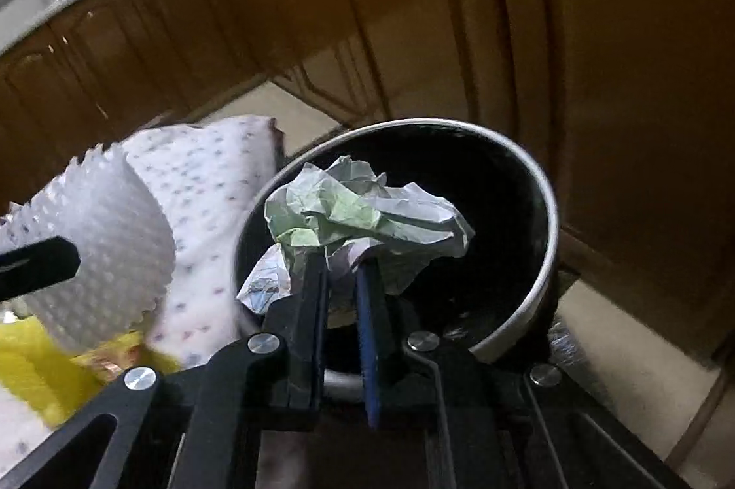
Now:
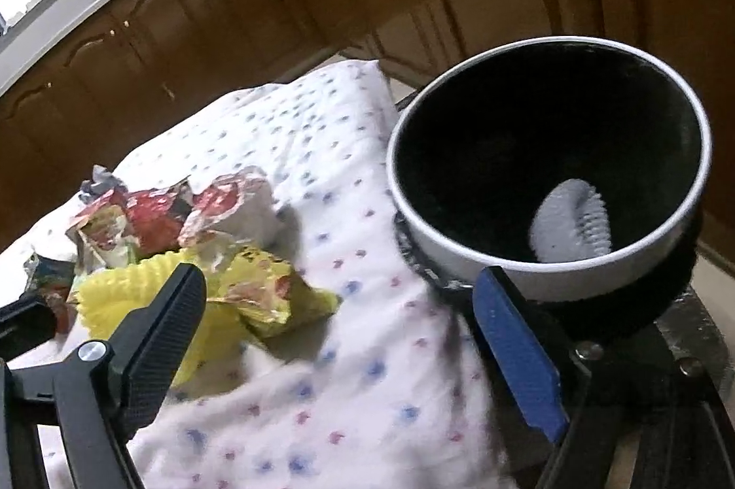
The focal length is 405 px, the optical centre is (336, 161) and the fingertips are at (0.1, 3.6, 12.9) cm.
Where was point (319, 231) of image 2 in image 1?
[178, 299]
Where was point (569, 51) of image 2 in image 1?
[436, 135]
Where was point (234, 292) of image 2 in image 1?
[96, 353]
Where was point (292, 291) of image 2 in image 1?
[141, 358]
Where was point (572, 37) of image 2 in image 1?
[443, 119]
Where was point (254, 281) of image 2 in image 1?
[112, 347]
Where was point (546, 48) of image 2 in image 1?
[415, 130]
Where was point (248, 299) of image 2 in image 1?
[105, 362]
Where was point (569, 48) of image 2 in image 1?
[436, 132]
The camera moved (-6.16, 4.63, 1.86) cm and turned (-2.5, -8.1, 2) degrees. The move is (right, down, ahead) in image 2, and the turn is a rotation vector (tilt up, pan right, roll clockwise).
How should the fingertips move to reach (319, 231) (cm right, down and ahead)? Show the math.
Same point in image 1: (178, 299)
Lens distortion: too large to triangulate
Estimated depth ≈ 26.7 cm
Right of the camera = (x - centre x) * depth / focal length = (319 - 336) * 26.7 / 405 = -1.1 cm
Down from the camera = (y - centre y) * depth / focal length = (231 - 161) * 26.7 / 405 = 4.6 cm
Offset = (right, down, depth) - fingertips = (-1.1, 4.6, 26.7) - (0.1, 3.6, 12.9) = (-1.2, 1.0, 13.8) cm
Between the fingers? no
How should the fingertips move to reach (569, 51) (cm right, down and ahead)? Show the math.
Same point in image 1: (436, 135)
Lens distortion: too large to triangulate
Estimated depth ≈ 25.9 cm
Right of the camera ≈ 17.6 cm
Down from the camera ≈ -8.2 cm
Offset = (right, down, depth) - fingertips = (17.6, -8.2, 25.9) - (0.1, 3.6, 12.9) = (17.5, -11.8, 13.0) cm
Between the fingers? no
